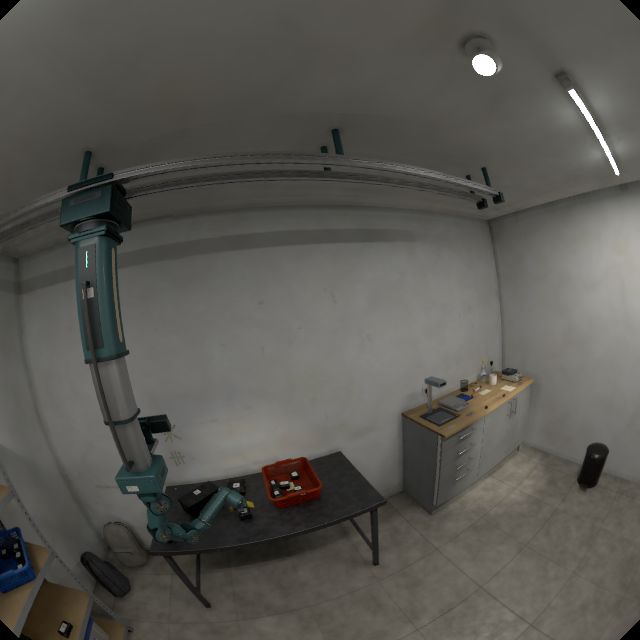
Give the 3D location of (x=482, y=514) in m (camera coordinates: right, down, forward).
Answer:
(1.365, 1.634, 1.495)

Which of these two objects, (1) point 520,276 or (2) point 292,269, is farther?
(1) point 520,276

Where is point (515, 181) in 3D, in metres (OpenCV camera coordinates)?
(1.397, -0.990, 1.341)

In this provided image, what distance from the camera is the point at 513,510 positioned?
138.4 centimetres

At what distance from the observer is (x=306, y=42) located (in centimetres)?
42.0

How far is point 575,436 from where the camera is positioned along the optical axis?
156.6 centimetres

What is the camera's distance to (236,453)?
5.349ft

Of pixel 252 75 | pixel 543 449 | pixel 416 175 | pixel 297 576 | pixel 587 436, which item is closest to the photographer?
pixel 252 75

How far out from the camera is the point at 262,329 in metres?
1.683

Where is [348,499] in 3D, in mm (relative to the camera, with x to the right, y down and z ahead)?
(167, 1051, 1297)

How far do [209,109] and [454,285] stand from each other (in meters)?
2.311

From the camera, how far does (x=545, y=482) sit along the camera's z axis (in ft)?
4.914

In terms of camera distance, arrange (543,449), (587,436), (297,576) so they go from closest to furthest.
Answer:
(297,576) → (587,436) → (543,449)

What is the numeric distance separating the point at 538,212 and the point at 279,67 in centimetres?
260.7

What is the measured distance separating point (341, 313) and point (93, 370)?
153.4 cm

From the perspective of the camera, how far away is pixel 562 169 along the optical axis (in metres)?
1.009

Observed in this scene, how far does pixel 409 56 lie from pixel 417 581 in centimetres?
263.4

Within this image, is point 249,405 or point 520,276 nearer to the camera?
point 249,405

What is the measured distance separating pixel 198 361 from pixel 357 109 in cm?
159.8

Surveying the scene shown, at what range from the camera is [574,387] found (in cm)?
164.1

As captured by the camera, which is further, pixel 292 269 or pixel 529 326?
pixel 529 326

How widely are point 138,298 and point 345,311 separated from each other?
1.418 meters

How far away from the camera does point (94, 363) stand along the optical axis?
61.3cm
